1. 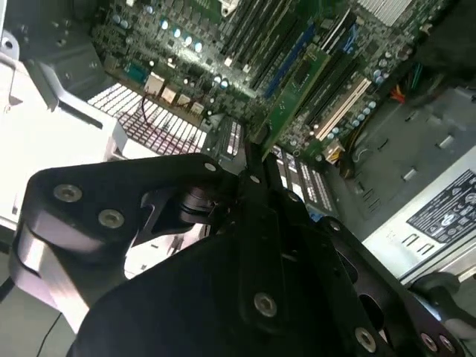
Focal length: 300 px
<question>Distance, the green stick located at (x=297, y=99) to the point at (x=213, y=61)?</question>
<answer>roughly 8.0 in</answer>
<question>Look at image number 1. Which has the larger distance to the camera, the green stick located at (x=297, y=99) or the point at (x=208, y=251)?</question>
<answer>the green stick located at (x=297, y=99)</answer>
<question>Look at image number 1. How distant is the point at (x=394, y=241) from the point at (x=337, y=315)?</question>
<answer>roughly 9.2 in</answer>
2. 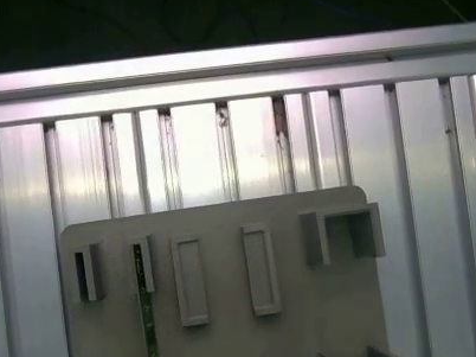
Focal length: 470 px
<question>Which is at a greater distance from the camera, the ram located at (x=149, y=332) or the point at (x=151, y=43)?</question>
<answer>the point at (x=151, y=43)</answer>
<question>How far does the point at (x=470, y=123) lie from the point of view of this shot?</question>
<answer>roughly 13.7 in</answer>
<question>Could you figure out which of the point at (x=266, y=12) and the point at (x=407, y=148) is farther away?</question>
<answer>the point at (x=266, y=12)</answer>
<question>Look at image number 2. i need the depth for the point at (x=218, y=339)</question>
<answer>roughly 11.8 in</answer>
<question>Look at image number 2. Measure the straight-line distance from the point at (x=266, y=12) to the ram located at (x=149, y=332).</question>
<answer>roughly 40.7 in</answer>
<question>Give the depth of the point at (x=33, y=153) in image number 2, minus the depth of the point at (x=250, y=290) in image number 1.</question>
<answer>9.7 in</answer>
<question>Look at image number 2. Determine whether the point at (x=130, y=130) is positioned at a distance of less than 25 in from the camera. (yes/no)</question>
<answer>yes</answer>
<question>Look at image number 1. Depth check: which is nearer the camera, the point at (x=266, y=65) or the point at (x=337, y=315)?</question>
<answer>the point at (x=337, y=315)</answer>
